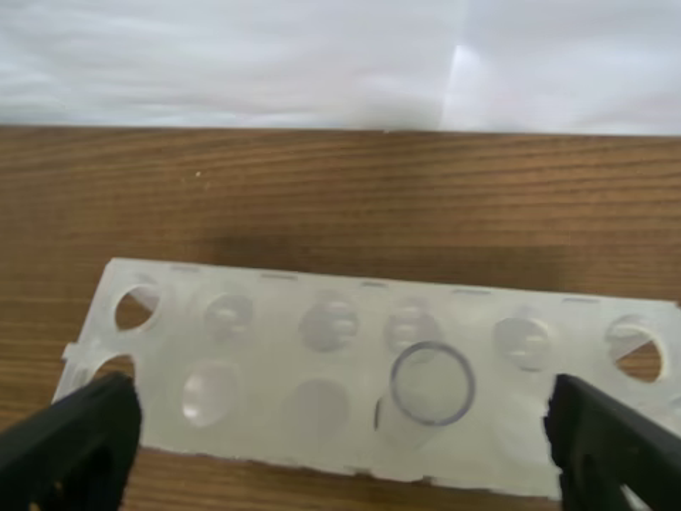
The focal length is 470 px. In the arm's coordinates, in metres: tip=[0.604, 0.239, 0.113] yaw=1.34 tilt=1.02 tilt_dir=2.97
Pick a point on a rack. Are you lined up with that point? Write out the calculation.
Rack: at (317, 375)
Spot straight below the gripper: (352, 431)
Offset right in the picture ≈ -0.011 m
Offset up in the picture ≈ 0.016 m
Picture right, in the arm's axes = (cos(yaw), sin(yaw)) = (cos(1.34), sin(1.34)) = (0.229, 0.973)
Picture up, in the arm's axes = (-sin(yaw), cos(yaw)) = (-0.973, 0.229)
Move = offset right · picture right + offset up · picture up = -0.011 · (0.229, 0.973) + 0.016 · (-0.973, 0.229) = (-0.018, -0.007) m
Target = tip + move = (0.604, 0.239) + (-0.018, -0.007) = (0.586, 0.232) m
Length of the move = √((-0.018)² + (-0.007)²) = 0.019 m
Lined up (within 0.02 m)? 0.019 < 0.02, so yes
